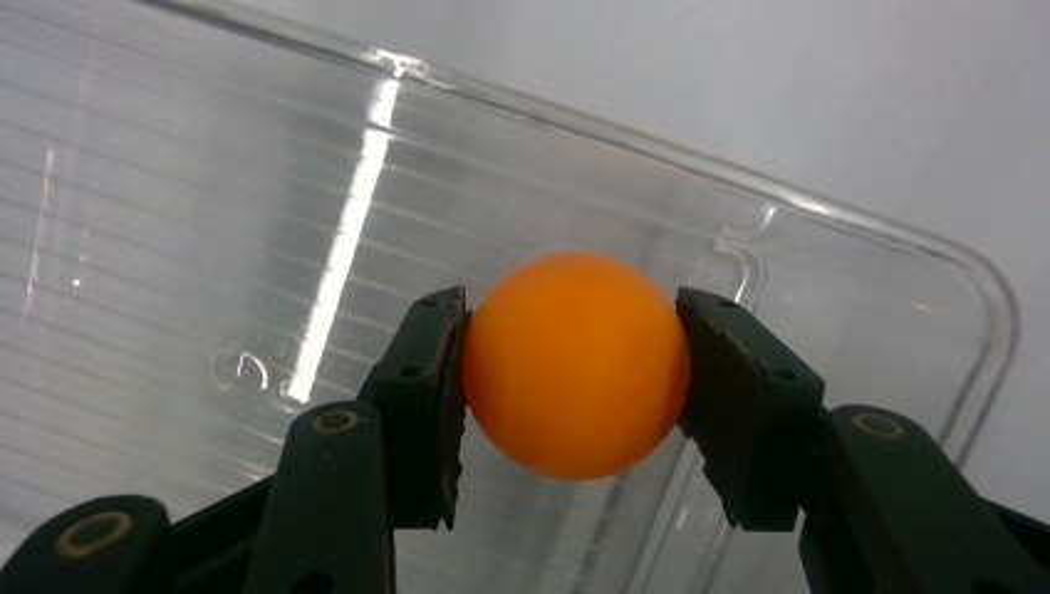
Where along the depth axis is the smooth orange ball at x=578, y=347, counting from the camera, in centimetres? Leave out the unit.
8.0
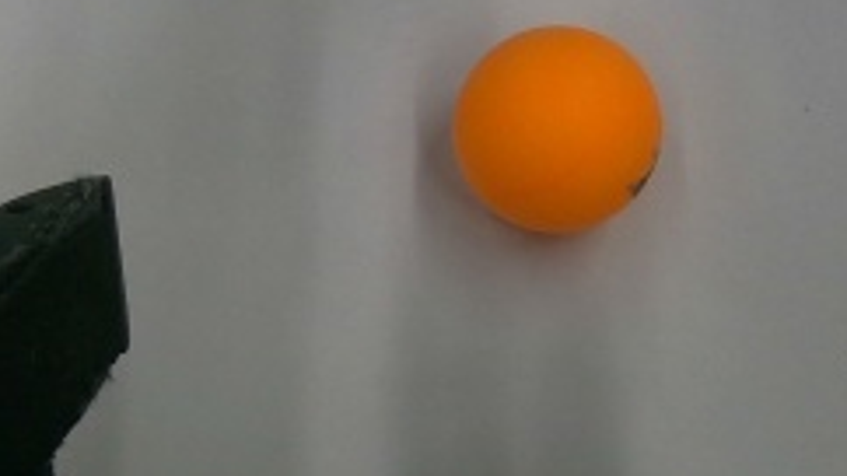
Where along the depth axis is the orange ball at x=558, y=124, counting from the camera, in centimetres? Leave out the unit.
13.5
